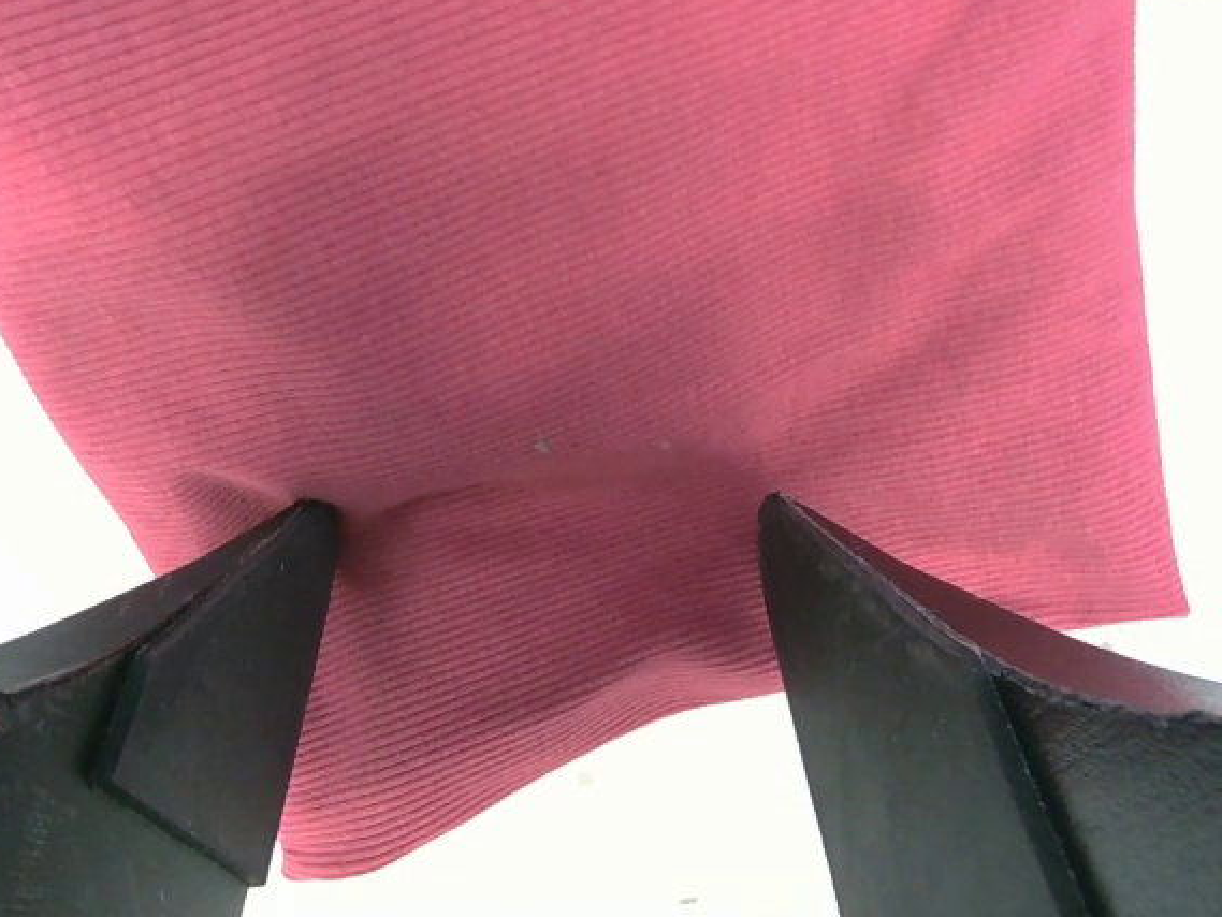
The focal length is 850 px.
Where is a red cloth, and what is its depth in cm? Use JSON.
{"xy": [527, 224], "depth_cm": 12.9}
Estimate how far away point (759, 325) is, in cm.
14.2
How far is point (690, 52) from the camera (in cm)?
12.5
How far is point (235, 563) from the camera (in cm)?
10.8
